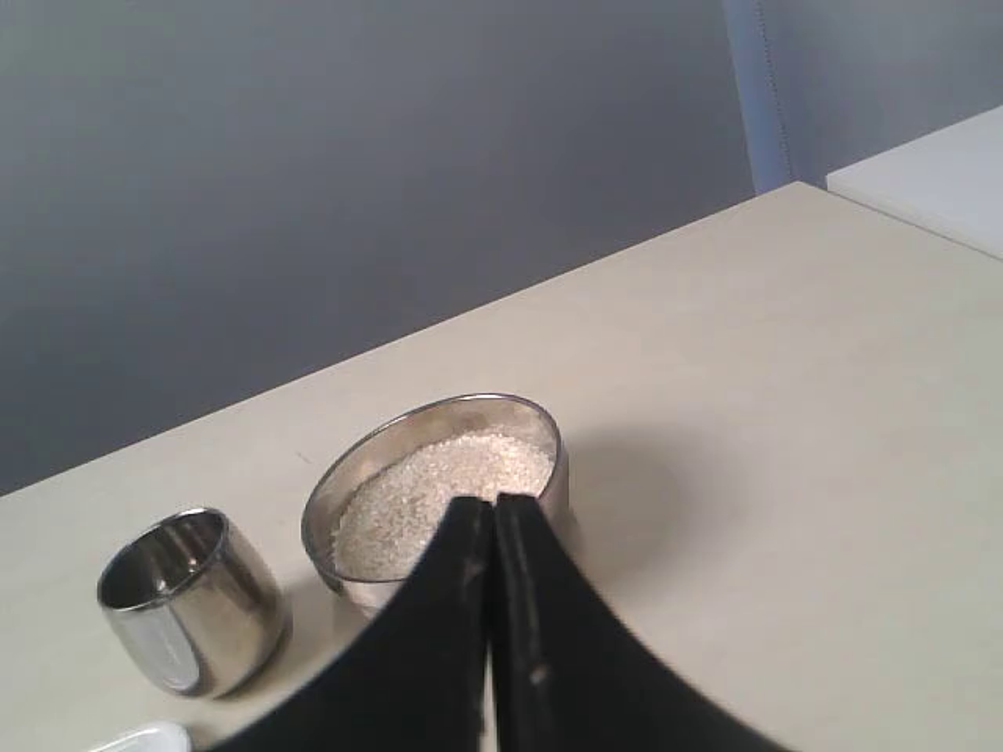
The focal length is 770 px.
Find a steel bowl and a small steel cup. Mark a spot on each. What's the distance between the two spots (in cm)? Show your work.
Steel bowl: at (434, 498), depth ≈ 41.5 cm
Small steel cup: at (196, 599), depth ≈ 36.2 cm
Difference across the image ≈ 11.2 cm
Depth difference = 41.5 − 36.2 = 5.3 cm
Total distance = √(difference across the image² + depth difference²) = √(11.2² + 5.3²) = 12.4 cm
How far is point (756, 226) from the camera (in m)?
0.65
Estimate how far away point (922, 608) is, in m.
0.31
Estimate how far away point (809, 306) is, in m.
0.52
